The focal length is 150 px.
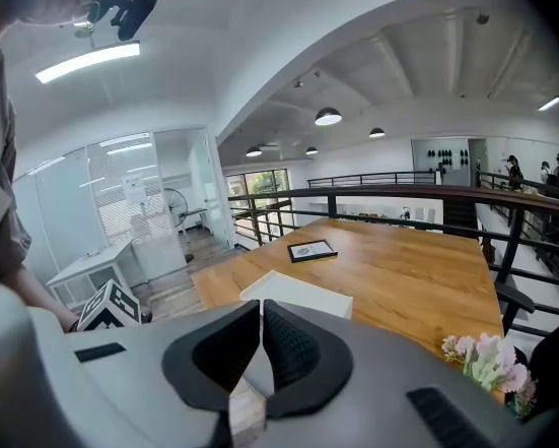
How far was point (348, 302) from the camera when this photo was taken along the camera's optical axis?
295mm

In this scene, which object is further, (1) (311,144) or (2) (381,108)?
(1) (311,144)

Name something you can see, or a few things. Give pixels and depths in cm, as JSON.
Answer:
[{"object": "white box", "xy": [295, 296], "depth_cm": 34.8}]

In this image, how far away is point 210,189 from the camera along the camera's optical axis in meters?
2.78

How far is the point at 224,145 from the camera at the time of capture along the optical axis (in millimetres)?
4914

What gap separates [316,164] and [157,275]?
25.808 ft

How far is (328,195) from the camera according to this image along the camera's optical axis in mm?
1249

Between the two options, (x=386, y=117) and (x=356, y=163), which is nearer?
(x=386, y=117)

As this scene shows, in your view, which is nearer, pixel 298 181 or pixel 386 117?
pixel 386 117

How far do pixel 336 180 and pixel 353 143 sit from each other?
1896 millimetres

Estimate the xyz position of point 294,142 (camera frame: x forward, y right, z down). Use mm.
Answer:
(5855, 660, -3297)

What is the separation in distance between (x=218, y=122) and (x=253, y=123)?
3099mm

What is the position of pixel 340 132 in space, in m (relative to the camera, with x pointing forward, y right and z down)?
(5.743, 2.594, -3.795)

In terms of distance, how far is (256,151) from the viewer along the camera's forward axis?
14.762 ft

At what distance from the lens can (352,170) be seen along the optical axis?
6.40 metres

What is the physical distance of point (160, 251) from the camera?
2008mm

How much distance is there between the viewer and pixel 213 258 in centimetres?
255.5

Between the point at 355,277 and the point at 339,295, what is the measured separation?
0.635ft
